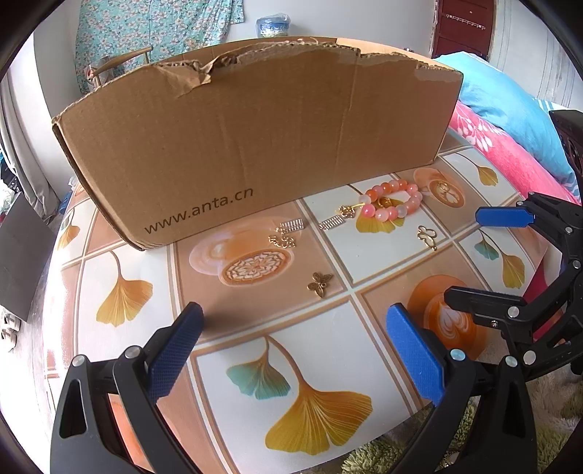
### Camera-to-small solid butterfly charm at 320,284 range?
Approximately 12.4 centimetres.

### Distance of the small solid butterfly charm at 320,284 relative to the point at 324,290?
Just about 0.5 centimetres.

### Say the depth of the point at 337,62.
The depth is 8.7 centimetres.

### please estimate depth for the point at 199,346
About 10.3 centimetres.

### Depth reading at the point at 324,290?
I'd say 12.2 centimetres.

### dist the point at 266,125 to the point at 448,290?
Estimated: 14.2 centimetres.

### What's the camera-distance offset of the point at 462,226 beyond the point at 448,290?
Just about 3.9 centimetres.

